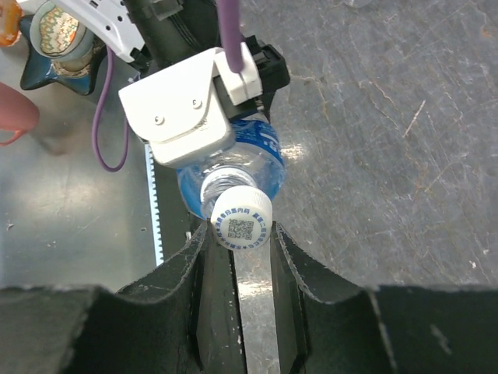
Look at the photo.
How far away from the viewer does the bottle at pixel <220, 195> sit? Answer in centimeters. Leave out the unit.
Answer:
14.5
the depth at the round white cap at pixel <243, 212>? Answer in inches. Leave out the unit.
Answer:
5.3
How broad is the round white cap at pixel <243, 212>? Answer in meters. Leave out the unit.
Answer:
0.027
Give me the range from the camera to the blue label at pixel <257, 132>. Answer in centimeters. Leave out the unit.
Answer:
18.4
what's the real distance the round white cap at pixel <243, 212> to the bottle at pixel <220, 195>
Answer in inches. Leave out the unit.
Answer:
0.7
